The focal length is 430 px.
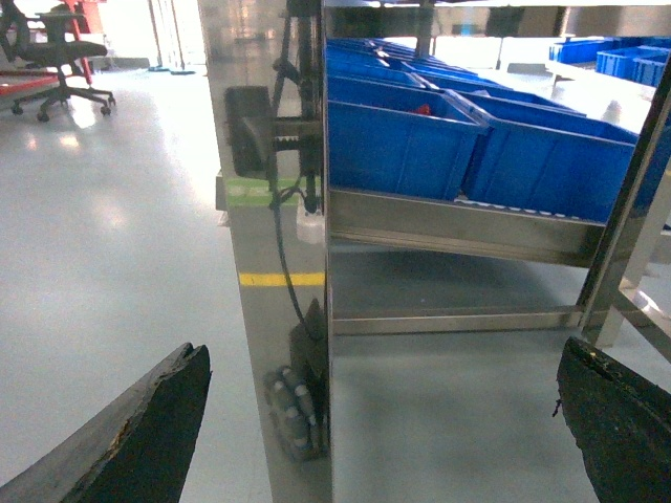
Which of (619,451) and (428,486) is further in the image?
(428,486)

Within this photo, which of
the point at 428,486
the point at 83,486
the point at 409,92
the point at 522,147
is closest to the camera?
the point at 83,486

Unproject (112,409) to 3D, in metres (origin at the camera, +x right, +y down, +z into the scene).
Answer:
(-0.041, 0.027, 0.074)

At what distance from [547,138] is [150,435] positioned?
90.9 centimetres

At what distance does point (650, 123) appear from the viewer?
723 mm

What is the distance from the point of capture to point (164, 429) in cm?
7.9

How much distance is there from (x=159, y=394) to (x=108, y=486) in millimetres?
17

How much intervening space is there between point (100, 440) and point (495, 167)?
88.4 cm

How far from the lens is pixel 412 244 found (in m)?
0.874

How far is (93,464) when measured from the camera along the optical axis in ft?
0.207

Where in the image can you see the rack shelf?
[461,224]

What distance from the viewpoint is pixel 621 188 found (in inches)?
31.23

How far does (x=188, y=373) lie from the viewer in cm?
8.8

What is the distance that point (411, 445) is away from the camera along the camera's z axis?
71.9 centimetres

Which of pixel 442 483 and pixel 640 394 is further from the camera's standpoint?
pixel 442 483

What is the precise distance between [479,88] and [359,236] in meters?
0.968

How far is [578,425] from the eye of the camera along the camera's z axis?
0.304ft

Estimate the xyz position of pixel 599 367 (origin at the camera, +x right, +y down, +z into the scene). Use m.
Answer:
(0.052, 0.022, 0.085)
